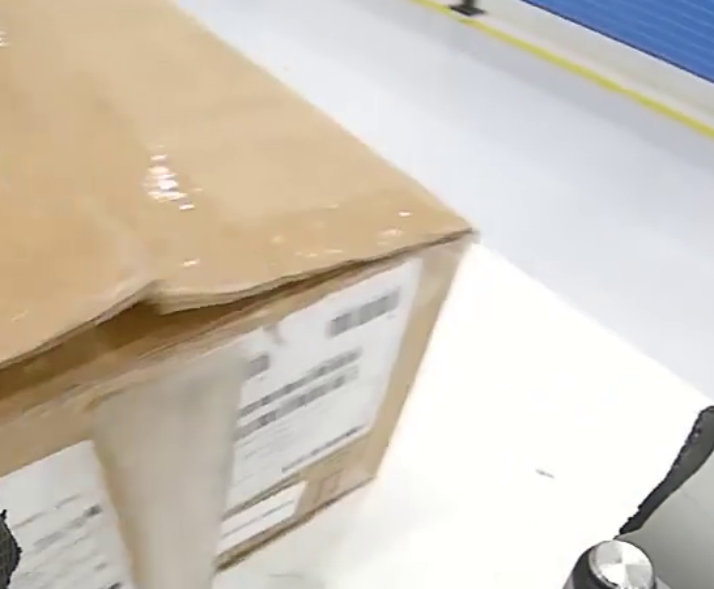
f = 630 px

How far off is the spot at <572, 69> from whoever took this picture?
About 9.1 ft
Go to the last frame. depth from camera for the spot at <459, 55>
About 8.6 ft
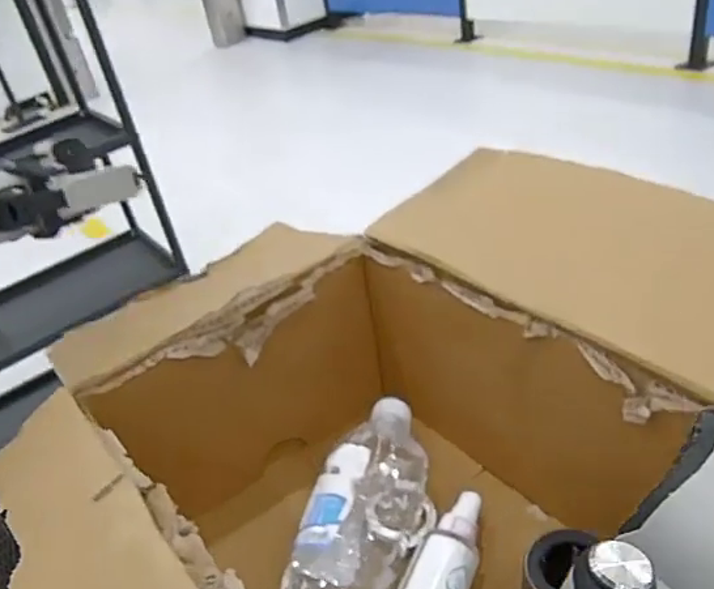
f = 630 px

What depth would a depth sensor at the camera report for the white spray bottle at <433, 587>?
About 1.1 ft
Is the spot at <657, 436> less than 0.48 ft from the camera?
No
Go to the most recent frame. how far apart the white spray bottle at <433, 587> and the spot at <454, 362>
About 0.5 ft
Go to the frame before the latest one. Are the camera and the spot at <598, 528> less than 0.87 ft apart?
No
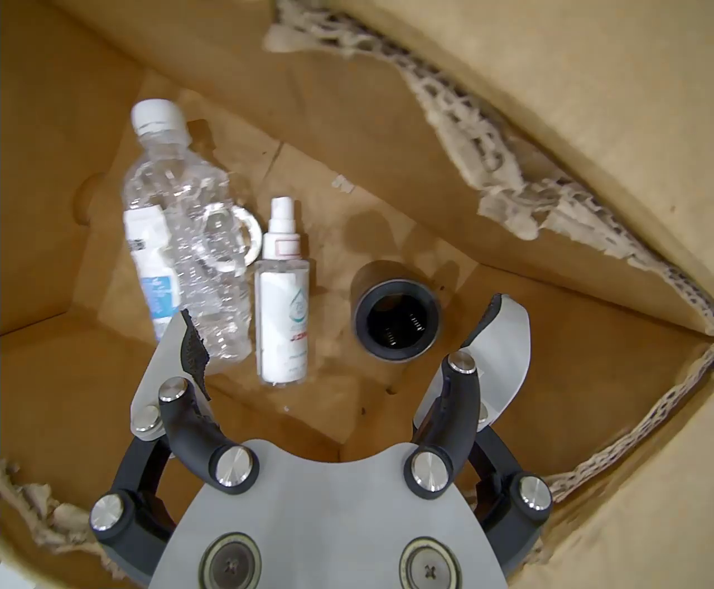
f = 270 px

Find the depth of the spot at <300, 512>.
About 0.4 ft
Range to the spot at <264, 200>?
About 1.8 ft
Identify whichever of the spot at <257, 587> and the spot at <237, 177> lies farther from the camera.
The spot at <237, 177>
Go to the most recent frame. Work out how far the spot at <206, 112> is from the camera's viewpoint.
About 1.6 ft
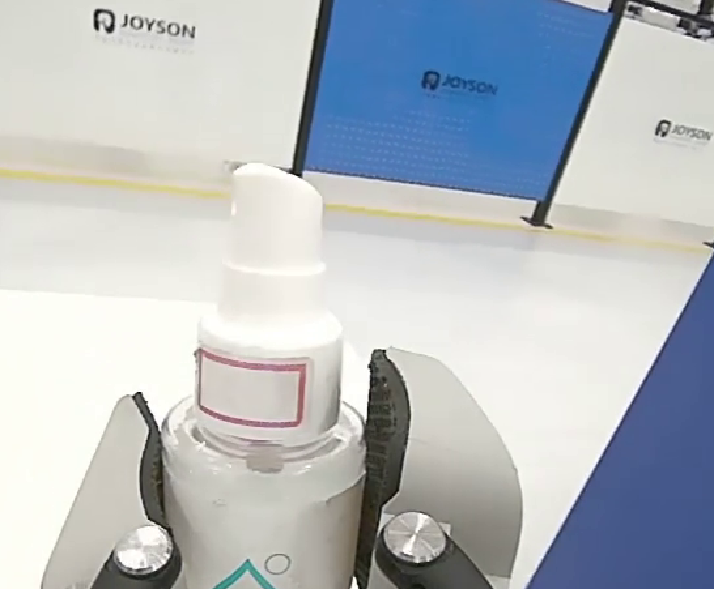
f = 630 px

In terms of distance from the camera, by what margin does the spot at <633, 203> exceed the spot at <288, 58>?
About 3.1 ft
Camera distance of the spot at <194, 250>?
About 7.2 ft
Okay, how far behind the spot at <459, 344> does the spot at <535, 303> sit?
About 1.4 ft
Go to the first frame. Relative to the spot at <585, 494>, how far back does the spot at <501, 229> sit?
About 4.5 ft
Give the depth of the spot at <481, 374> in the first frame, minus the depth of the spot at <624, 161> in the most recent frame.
-10.5 ft
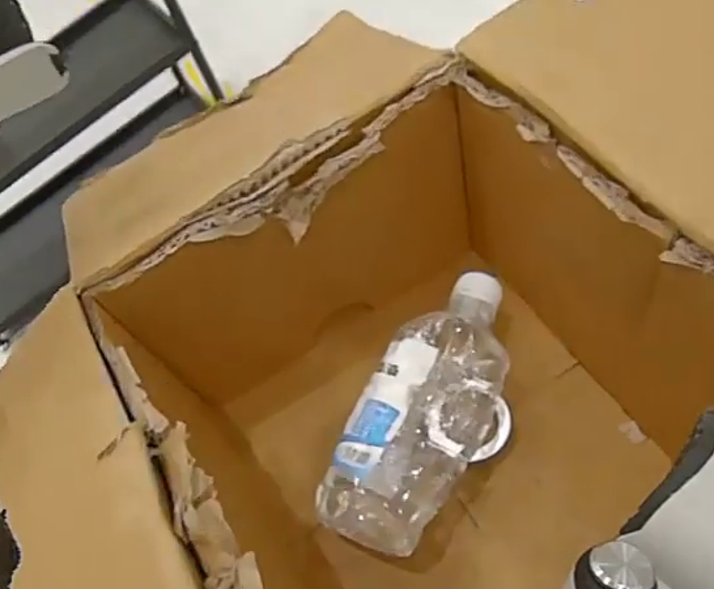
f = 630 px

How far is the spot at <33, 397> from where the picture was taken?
About 1.0 ft
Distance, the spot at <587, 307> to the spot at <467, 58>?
About 0.5 ft
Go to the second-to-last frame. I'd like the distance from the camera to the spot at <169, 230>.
About 7.5 ft
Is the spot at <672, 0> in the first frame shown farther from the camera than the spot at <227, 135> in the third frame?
Yes
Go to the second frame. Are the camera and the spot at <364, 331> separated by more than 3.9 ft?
No
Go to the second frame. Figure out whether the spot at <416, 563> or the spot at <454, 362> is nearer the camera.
The spot at <416, 563>
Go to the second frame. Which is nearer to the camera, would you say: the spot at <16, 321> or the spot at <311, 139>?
The spot at <16, 321>
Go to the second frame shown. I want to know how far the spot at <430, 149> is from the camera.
About 8.6 ft
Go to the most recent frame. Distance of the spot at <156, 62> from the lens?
About 4.4 ft
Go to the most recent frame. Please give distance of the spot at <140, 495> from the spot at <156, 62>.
About 4.1 ft
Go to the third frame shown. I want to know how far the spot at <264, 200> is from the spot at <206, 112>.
About 0.6 ft
